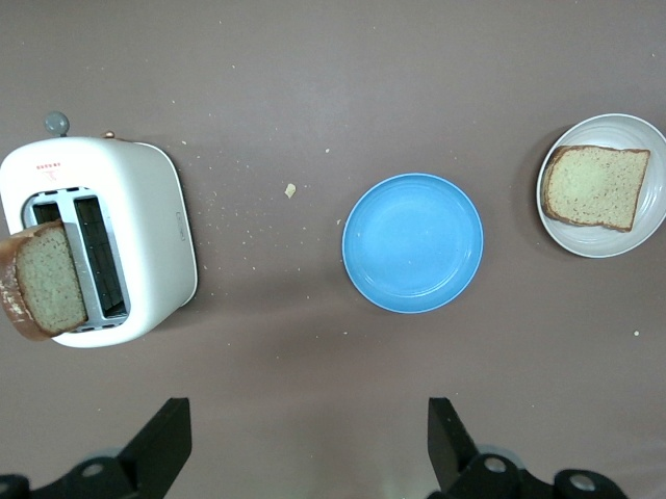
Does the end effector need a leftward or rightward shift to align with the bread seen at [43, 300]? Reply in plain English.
Relative to my fingers, the bread seen at [43, 300] is on my left.
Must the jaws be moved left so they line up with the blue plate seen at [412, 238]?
No
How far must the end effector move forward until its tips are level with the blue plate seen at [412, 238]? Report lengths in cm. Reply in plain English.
Along the gripper's pointing direction, the blue plate seen at [412, 238] lies ahead of the fingertips by 42.0 cm.
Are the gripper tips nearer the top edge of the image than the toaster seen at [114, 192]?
No.
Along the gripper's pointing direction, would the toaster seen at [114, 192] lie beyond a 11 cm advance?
Yes
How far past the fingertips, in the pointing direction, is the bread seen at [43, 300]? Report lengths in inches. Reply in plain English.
The remaining forward travel before the fingers are even with the bread seen at [43, 300] is 8.2 in.
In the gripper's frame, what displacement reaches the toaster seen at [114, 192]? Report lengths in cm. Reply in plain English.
The TCP reaches the toaster seen at [114, 192] after a tool-frame translation of 21.3 cm to the left, 10.2 cm up and 24.9 cm forward.
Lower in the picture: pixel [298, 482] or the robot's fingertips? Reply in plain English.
In the picture, pixel [298, 482] appears lower than the robot's fingertips.
